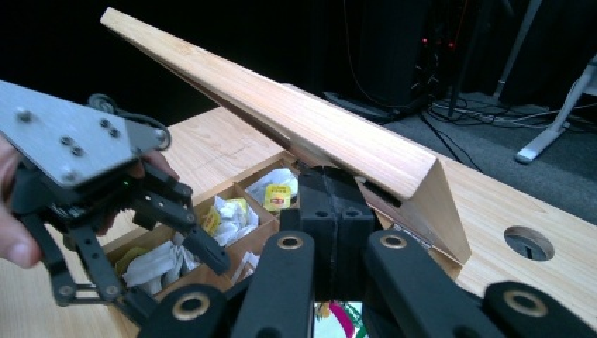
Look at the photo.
Between the surface at (513,149) and the surface at (468,71), the object deeper in the scene is the surface at (468,71).
From where the picture was taken, the tilted lid located at (296,120) is about 9 centimeters away.
The surface at (516,144) appears at a camera distance of 156 centimeters.
The distance between the camera and the surface at (152,137) comes out to 19 centimeters.
